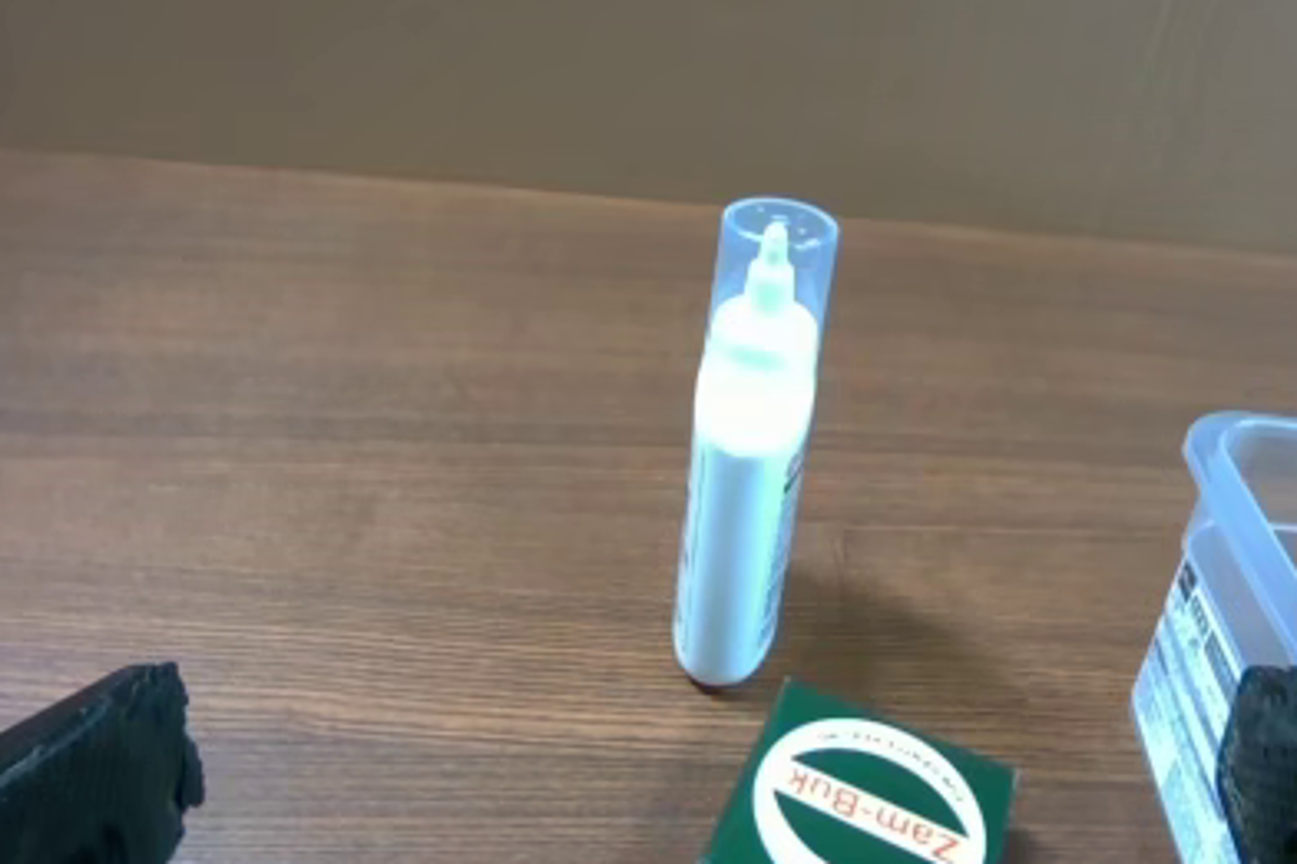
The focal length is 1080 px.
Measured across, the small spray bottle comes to three centimetres.
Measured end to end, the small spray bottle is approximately fourteen centimetres.
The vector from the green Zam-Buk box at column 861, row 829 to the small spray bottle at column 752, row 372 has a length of eleven centimetres.
